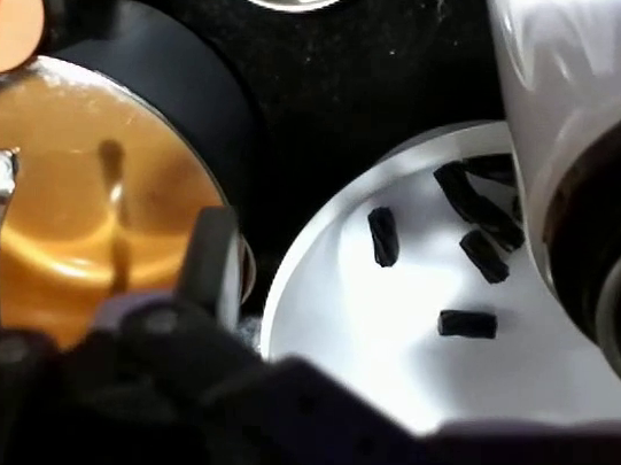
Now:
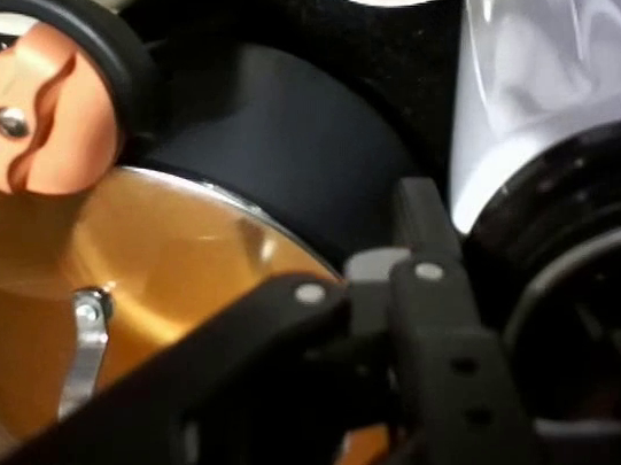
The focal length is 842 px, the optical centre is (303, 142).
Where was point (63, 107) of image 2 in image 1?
[3, 4]
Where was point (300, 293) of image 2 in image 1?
on the gripper
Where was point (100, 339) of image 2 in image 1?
[7, 188]
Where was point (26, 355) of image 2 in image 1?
out of view
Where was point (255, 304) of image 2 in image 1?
on the gripper
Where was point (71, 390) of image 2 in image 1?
out of view
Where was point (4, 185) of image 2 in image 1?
out of view
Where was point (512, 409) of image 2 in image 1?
on the gripper
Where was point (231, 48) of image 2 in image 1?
out of view
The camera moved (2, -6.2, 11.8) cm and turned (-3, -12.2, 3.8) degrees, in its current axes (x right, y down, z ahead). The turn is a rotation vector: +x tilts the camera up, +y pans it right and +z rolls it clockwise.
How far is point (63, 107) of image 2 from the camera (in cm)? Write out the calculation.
Same point in image 1: (3, 4)
Lens distortion: small
With the camera's turn undone = (3, 4) rotated by (3, 12.2, -3.8) degrees = (182, -20)
Disparity in y = -20 - 107 = -127 px
Pixels from centre = -20 - 142 = -162 px
Depth = (focal length × move down - pixels from centre × move ahead) / disparity = (842 × (-6.2) - (-162) × 11.8) / (-127) = (-5220.4 - (-1911.6)) / (-127) = -3308.8 / (-127) = 26.1 cm
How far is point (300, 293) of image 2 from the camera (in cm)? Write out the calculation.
Same point in image 1: it moves with the camera, so can't triangulate
Depth ≈ 12.0 cm
